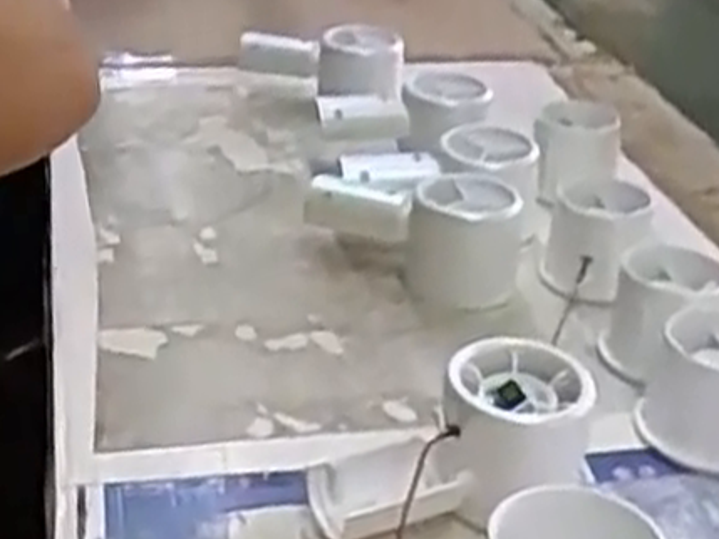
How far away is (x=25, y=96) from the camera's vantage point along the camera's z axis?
534mm

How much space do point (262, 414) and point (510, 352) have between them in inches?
4.65

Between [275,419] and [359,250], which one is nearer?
[275,419]

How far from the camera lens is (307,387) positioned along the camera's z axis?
61.3 cm

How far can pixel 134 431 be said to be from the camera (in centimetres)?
56.5

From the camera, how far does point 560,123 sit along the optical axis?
0.820 metres

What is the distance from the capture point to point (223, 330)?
0.640 metres

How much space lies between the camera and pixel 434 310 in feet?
2.237

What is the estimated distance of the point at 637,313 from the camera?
0.621 m

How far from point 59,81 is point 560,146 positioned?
360 mm

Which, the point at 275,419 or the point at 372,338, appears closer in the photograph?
the point at 275,419

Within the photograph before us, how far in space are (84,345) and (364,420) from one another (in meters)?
0.139

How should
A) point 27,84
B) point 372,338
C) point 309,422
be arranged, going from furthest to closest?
point 372,338 > point 309,422 > point 27,84

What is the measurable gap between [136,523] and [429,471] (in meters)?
0.116

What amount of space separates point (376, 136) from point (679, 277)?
243 mm

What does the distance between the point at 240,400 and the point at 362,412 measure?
0.182 feet

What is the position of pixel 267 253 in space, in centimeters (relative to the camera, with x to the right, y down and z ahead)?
(-5.2, -0.9, 72.9)

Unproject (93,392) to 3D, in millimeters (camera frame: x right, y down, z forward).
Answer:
(-120, 55, 585)

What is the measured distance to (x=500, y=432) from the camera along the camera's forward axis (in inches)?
20.28

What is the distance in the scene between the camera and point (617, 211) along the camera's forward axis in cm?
71.3

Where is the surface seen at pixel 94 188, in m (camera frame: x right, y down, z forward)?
(-0.173, -0.053, 0.843)

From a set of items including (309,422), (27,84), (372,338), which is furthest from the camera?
(372,338)
